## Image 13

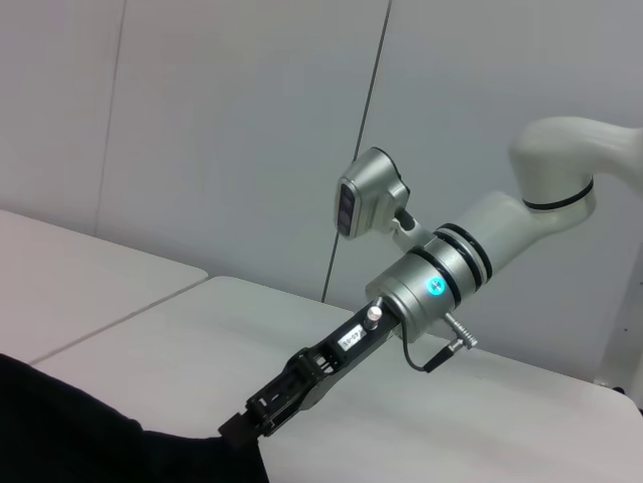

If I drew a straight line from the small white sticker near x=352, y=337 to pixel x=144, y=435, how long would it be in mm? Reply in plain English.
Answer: Approximately 165 mm.
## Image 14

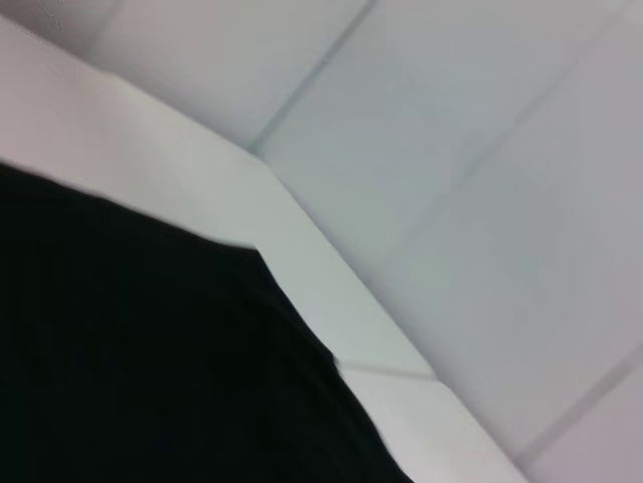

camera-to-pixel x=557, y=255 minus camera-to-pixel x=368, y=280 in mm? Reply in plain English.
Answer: Roughly -155 mm.
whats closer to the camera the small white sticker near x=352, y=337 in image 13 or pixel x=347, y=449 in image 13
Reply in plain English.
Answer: The small white sticker near x=352, y=337 in image 13.
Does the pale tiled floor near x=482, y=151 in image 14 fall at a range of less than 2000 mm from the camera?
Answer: Yes.
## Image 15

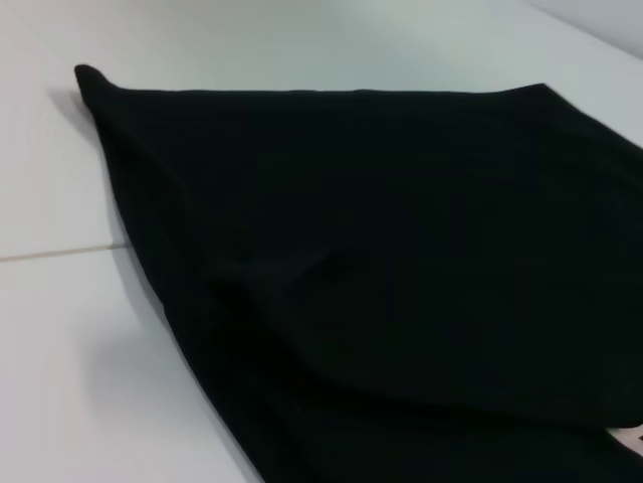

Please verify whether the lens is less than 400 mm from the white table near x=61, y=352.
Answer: Yes.
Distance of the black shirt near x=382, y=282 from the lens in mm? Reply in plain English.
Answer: It's 342 mm away.
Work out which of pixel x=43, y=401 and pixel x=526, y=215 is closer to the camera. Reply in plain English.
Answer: Pixel x=43, y=401 is the nearer one.
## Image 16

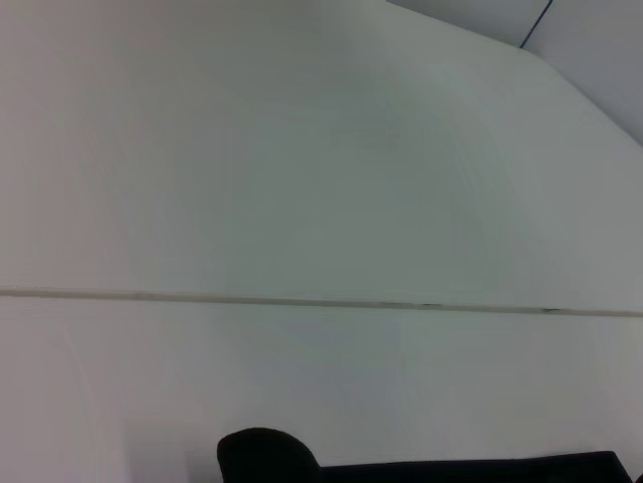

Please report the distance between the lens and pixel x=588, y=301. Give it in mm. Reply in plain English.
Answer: The depth is 465 mm.
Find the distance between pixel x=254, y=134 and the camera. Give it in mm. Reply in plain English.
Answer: Somewhere near 442 mm.
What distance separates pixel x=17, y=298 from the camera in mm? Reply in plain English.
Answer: It's about 260 mm away.
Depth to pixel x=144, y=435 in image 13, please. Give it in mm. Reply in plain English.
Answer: Close to 443 mm.
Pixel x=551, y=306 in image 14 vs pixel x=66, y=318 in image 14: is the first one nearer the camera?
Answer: No.
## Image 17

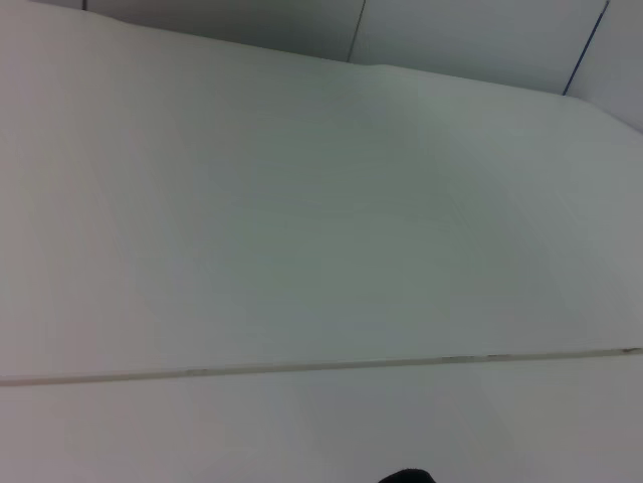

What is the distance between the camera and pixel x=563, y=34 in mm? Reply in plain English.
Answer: Roughly 965 mm.
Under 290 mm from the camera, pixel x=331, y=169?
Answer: No.
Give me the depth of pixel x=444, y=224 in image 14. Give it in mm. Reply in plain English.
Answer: Maybe 1056 mm.
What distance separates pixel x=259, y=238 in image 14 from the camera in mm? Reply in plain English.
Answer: It's 868 mm away.
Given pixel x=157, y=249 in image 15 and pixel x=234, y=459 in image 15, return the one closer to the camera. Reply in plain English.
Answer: Pretty sure it's pixel x=234, y=459 in image 15.
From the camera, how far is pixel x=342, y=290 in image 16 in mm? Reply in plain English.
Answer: Somewhere near 354 mm.
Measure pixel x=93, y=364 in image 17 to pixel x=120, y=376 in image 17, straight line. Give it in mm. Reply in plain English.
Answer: They're about 13 mm apart.
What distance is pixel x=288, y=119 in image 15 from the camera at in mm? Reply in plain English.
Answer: The camera is 481 mm from pixel x=288, y=119 in image 15.
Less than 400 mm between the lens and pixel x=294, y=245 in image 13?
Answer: No.
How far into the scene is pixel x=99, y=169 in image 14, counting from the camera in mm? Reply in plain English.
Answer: Roughly 659 mm.
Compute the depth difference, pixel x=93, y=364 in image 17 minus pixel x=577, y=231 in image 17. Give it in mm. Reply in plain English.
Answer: Estimated -267 mm.
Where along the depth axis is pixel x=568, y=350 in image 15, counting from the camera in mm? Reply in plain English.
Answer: Depth: 329 mm.
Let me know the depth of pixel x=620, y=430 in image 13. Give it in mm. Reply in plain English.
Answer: 669 mm or so.
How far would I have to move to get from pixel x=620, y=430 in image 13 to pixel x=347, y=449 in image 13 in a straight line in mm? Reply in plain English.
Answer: They're about 342 mm apart.
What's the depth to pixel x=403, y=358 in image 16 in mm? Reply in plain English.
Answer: Roughly 332 mm.
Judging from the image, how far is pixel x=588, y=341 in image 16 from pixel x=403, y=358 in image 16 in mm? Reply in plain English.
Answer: It comes to 167 mm.
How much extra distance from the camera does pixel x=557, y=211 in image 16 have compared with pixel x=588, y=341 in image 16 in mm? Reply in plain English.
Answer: About 144 mm further away.
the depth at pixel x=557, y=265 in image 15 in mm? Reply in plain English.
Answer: 395 mm, roughly.
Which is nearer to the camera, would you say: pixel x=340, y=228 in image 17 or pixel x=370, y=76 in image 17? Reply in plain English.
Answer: Pixel x=340, y=228 in image 17 is the nearer one.
